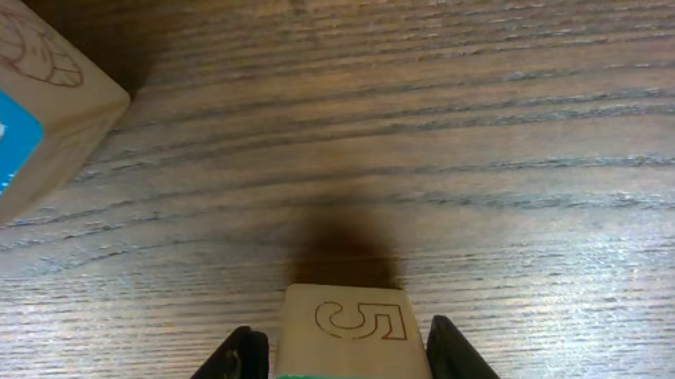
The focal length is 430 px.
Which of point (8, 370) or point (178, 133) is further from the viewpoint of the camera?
point (8, 370)

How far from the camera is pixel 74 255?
0.103 m

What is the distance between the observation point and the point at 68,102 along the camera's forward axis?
0.071m

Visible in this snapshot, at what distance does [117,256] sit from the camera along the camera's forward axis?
0.339 feet

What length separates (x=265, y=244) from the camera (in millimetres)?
103

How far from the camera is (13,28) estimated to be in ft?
0.245

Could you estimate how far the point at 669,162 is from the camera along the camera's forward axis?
0.318 ft

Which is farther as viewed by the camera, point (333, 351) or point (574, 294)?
point (574, 294)

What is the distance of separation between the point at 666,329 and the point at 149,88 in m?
0.140

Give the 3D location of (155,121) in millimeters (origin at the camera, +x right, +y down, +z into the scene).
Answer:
(-39, -15, 93)

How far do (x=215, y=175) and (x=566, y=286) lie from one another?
9.0cm

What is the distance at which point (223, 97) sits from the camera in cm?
9.1

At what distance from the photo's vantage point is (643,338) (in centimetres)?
11.2

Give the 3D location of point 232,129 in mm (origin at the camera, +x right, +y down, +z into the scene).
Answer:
(-23, -13, 93)

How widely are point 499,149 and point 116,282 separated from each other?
0.097 metres

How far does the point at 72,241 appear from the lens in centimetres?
10.2

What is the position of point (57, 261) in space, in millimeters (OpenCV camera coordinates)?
(-69, 18, 104)

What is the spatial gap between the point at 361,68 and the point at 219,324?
0.072m

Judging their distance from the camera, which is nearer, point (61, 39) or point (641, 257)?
point (61, 39)

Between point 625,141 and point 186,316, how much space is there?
11.2cm
